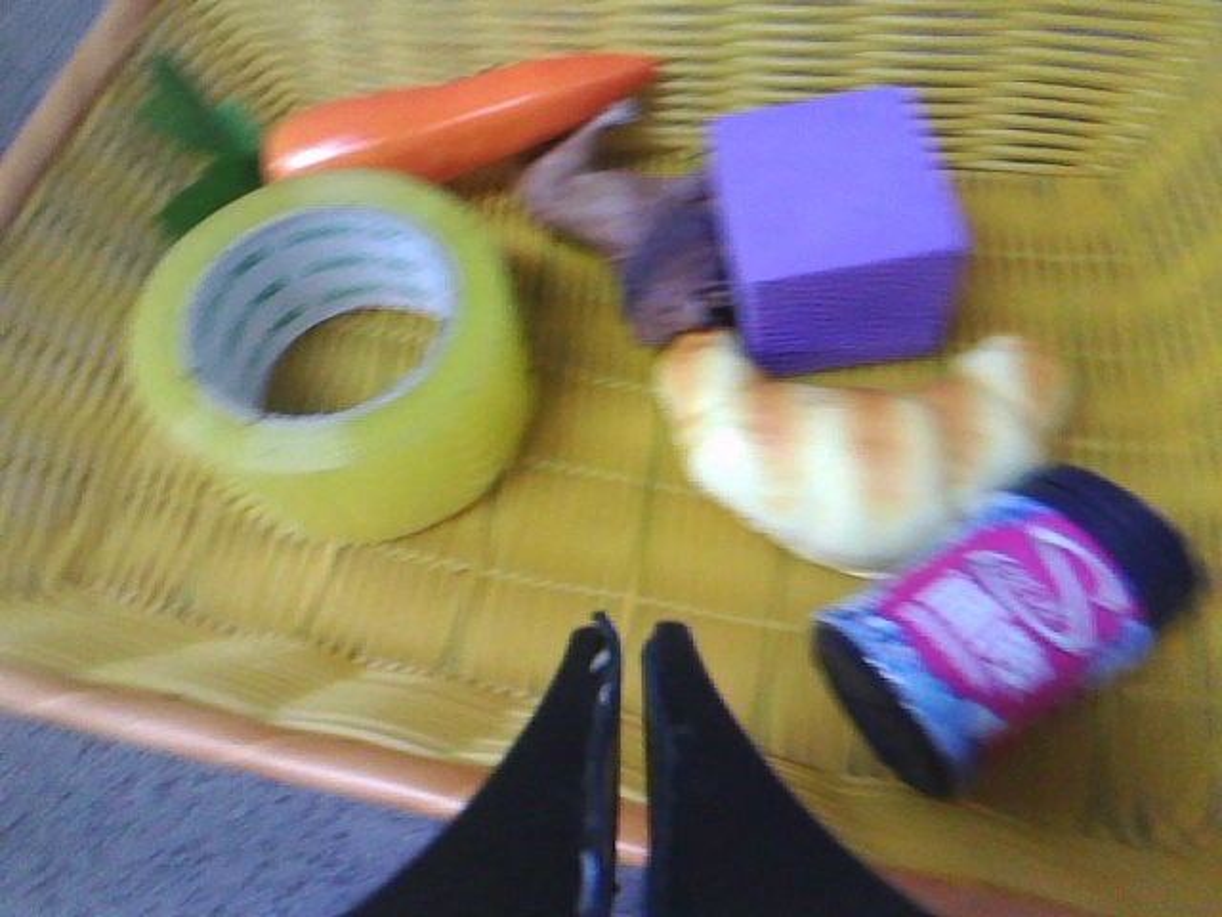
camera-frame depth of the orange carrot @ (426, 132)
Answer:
roughly 13.0 in
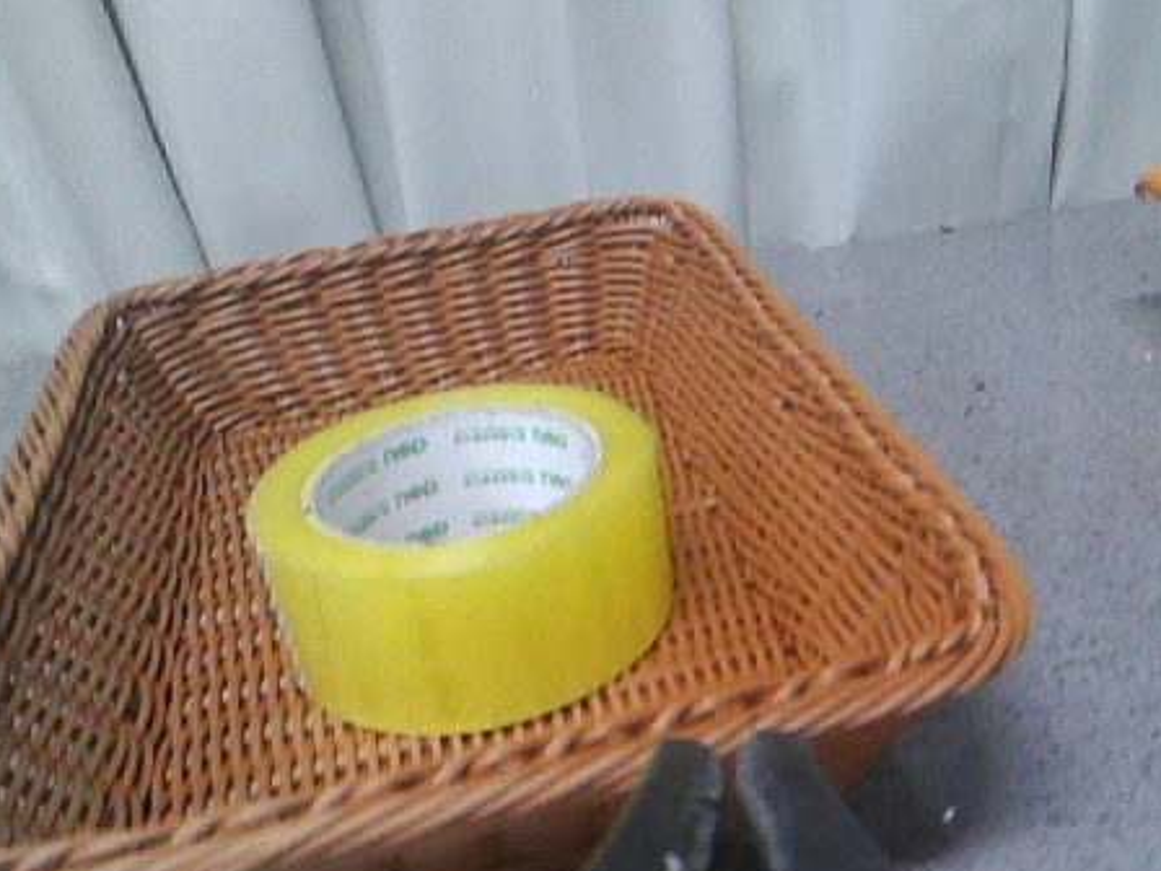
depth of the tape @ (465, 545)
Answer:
roughly 12.3 in
